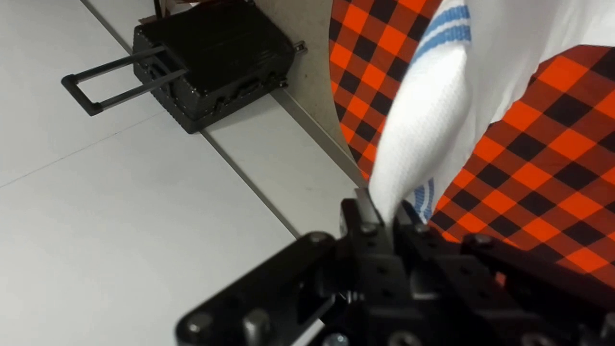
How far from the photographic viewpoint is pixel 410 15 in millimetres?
593

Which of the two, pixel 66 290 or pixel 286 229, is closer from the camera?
pixel 66 290

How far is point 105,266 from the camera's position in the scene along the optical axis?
121.0 centimetres

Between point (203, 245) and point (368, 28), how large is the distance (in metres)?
1.041

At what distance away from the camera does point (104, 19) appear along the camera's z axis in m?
1.737

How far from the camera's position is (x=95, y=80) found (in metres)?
1.541

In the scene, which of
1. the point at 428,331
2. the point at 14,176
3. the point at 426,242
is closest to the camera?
the point at 428,331

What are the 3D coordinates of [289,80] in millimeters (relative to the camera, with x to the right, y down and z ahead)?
(-92, -508, 1926)

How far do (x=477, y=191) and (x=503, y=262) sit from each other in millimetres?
625

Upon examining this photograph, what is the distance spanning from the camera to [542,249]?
64.4 centimetres

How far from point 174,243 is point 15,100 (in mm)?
843

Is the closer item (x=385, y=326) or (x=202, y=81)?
(x=385, y=326)

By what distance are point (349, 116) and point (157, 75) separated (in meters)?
1.012

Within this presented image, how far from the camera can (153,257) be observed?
128.1 cm

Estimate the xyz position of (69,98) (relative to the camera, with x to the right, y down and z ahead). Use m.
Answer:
(-0.982, -0.309, 1.461)

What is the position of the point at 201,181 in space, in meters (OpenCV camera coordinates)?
(-0.449, 0.036, 1.497)

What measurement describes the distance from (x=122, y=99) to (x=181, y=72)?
23.8 cm

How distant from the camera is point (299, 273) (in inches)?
4.09

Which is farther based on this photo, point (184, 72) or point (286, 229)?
point (286, 229)

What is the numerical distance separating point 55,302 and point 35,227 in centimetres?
26.7

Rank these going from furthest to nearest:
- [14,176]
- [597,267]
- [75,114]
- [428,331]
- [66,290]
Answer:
[75,114] > [14,176] > [66,290] > [597,267] > [428,331]

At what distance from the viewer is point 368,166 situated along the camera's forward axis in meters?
0.824

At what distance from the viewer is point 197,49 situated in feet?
4.820
